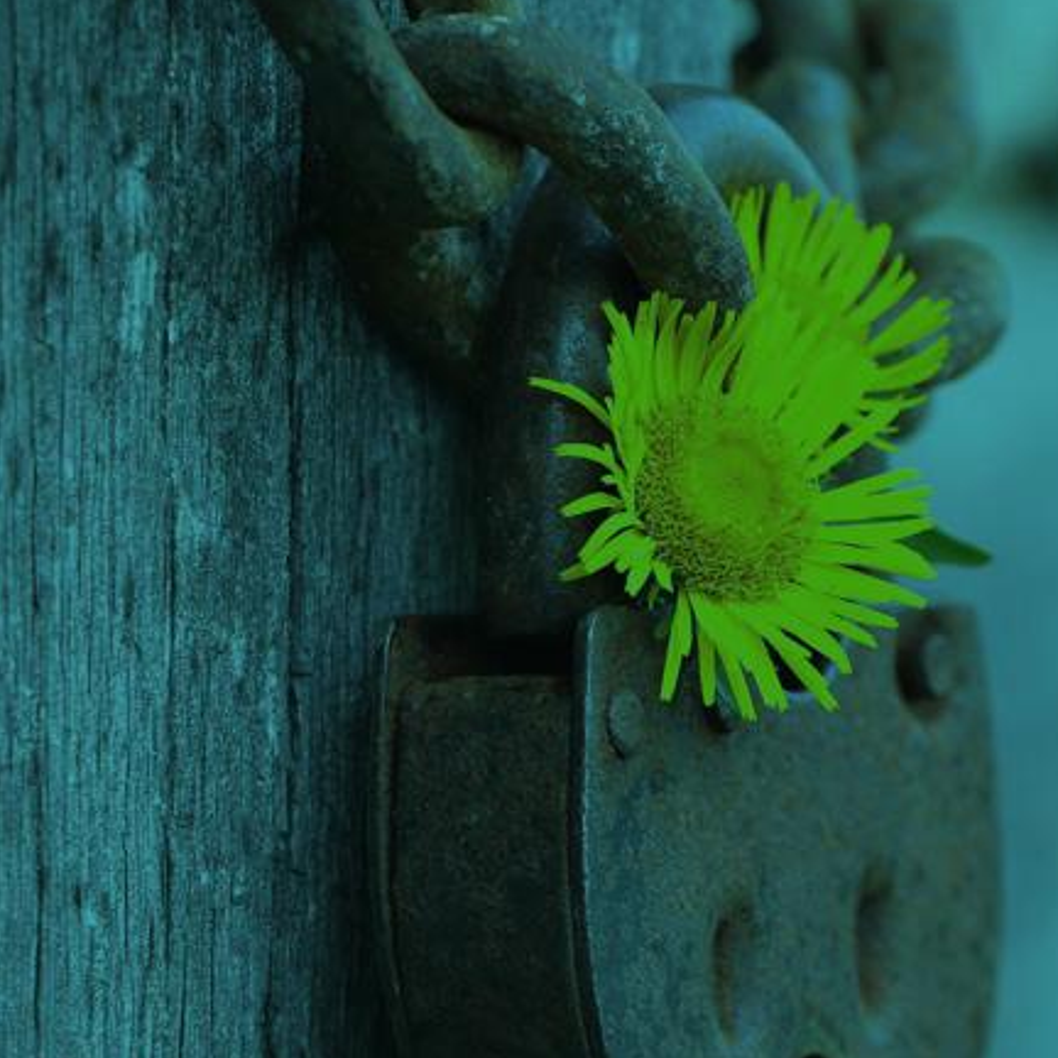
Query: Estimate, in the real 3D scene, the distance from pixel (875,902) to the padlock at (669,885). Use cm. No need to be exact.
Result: 5 cm.
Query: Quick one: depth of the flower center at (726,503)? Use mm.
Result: 356 mm.
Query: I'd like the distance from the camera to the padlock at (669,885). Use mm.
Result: 356 mm.
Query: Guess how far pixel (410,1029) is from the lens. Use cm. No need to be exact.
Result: 35 cm.
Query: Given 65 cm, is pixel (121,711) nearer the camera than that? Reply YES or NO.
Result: YES.
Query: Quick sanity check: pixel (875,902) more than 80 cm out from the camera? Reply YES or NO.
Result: NO.
